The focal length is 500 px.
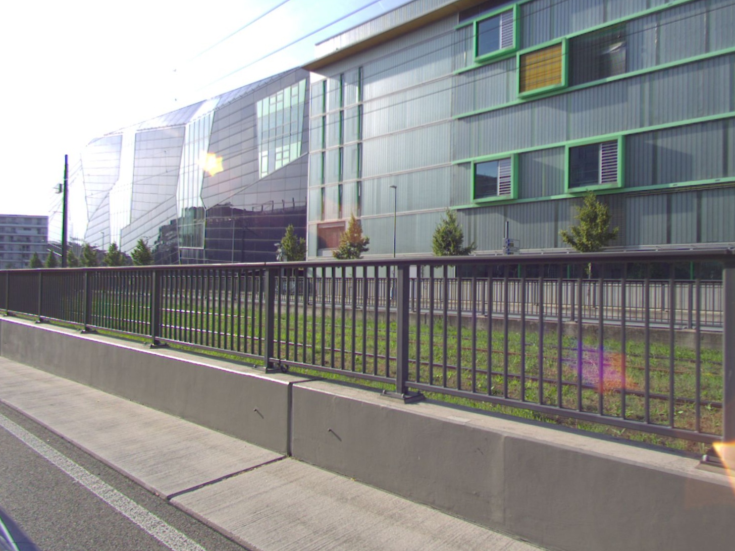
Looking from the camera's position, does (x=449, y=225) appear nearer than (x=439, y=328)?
No

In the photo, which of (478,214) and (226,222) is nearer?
(478,214)

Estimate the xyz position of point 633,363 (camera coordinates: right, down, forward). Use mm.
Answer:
(4387, 1408, 8049)

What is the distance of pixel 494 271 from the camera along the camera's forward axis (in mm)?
3134

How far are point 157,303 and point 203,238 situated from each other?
6529cm

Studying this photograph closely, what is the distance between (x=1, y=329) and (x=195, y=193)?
62175 millimetres

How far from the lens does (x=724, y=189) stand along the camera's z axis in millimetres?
27474

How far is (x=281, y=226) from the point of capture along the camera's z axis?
5665 centimetres

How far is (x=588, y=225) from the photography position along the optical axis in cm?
2760

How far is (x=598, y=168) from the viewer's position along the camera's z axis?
31838 mm

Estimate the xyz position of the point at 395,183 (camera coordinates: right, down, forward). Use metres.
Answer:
(2.56, -8.03, 45.13)

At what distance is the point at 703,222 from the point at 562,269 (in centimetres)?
3155

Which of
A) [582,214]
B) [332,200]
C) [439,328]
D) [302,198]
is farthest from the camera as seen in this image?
[302,198]

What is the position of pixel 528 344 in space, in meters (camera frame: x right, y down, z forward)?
(3.50, 1.45, 10.73)

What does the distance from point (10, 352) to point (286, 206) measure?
152ft

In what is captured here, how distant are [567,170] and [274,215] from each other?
34.3 m

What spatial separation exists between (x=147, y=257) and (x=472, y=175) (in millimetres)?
50514

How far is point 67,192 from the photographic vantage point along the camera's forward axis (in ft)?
121

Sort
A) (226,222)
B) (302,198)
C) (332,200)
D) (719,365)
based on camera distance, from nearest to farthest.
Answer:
(719,365) < (332,200) < (302,198) < (226,222)

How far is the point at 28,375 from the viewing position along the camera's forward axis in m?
8.69

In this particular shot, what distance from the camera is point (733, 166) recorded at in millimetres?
27192

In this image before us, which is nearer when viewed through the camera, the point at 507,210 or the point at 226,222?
the point at 507,210

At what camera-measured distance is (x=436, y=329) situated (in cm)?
1324
